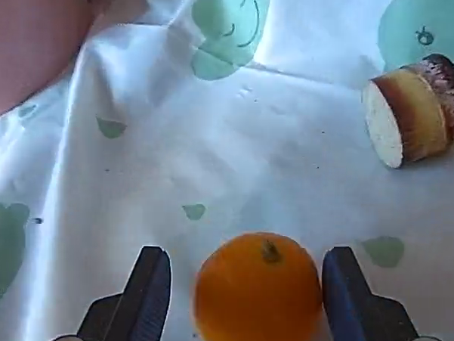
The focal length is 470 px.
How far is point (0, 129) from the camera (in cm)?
23.4
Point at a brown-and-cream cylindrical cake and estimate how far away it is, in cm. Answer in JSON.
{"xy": [415, 108], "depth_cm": 14.4}
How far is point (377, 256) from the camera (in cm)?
14.1
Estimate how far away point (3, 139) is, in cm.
22.5
